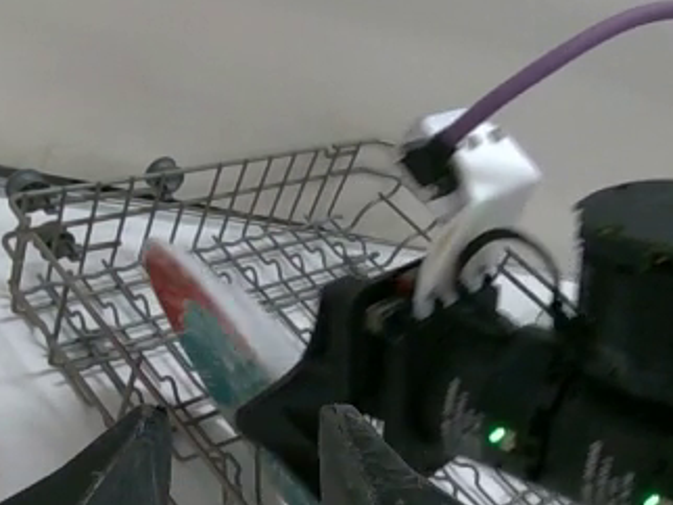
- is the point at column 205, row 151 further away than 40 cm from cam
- yes
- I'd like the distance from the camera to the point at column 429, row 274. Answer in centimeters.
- approximately 31.5 cm
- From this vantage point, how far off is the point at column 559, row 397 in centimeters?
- approximately 28.8 cm
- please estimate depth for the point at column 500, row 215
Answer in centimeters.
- approximately 31.5 cm
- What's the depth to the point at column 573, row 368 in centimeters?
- approximately 28.1 cm
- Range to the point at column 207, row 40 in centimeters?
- approximately 70.5 cm
